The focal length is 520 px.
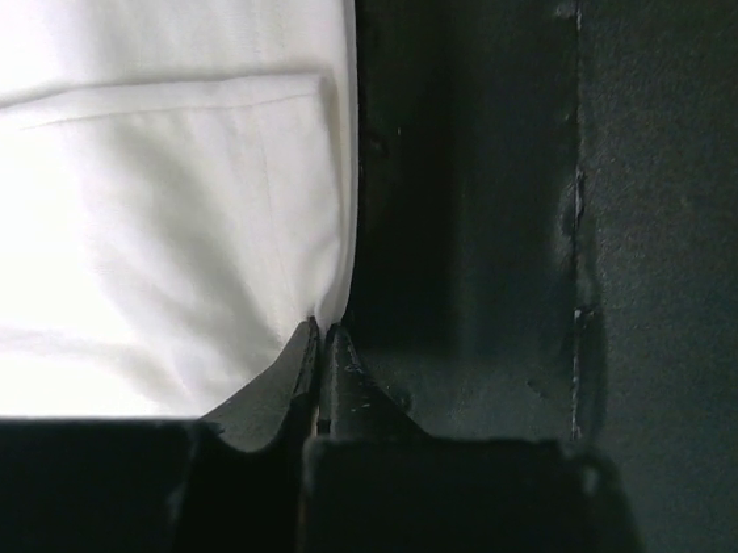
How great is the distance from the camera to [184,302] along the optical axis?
0.153 metres

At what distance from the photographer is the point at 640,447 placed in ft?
0.475

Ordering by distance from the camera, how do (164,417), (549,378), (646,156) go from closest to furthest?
(646,156), (549,378), (164,417)

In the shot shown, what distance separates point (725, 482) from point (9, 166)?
0.224 metres

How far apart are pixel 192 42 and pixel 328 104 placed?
0.128 feet

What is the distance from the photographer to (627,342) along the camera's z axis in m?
0.135

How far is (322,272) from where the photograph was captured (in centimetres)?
14.2

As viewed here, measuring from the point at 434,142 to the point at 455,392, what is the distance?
71mm

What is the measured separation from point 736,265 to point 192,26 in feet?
0.473

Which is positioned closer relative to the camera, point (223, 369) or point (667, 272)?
point (667, 272)

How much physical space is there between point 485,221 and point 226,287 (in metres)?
0.076

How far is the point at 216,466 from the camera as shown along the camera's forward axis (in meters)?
0.041

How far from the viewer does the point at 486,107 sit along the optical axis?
121 mm

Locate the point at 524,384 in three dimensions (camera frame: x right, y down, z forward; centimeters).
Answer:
(4.3, 3.0, 14.5)

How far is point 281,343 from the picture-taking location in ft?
0.508

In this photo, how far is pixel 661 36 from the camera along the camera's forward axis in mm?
109

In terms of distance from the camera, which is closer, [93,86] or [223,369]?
[93,86]

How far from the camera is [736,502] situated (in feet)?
0.481

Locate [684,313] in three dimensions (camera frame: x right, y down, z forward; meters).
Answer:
(0.078, 0.009, 0.129)

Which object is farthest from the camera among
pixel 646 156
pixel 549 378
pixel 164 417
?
pixel 164 417

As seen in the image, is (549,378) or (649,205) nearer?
(649,205)

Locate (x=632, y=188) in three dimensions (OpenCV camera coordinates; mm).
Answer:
(61, -20, 121)
